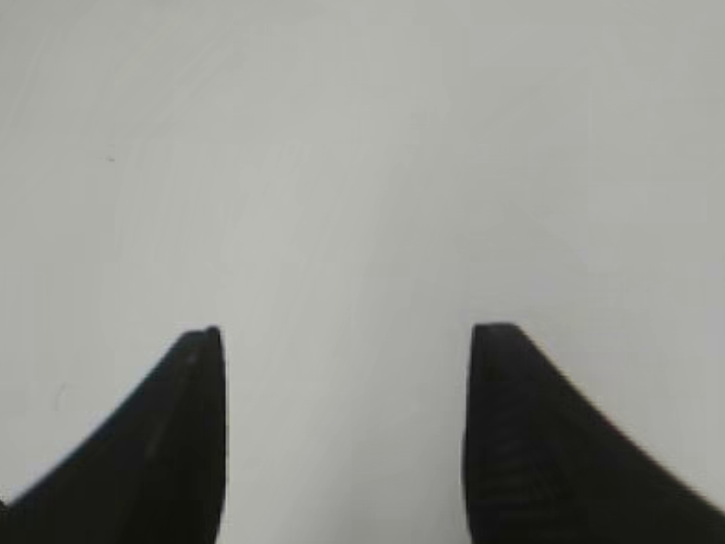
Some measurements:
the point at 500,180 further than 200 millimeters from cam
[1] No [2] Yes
2
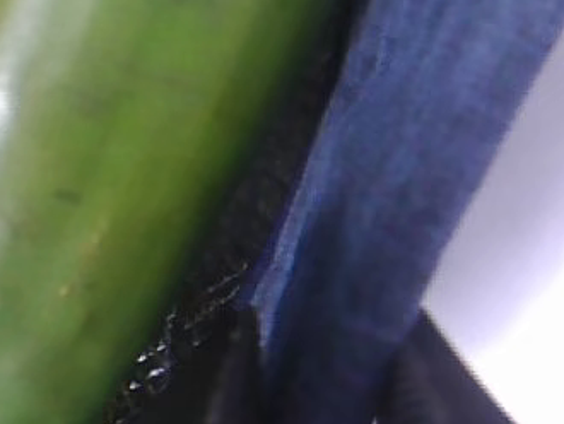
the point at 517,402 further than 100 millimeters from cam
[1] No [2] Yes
2
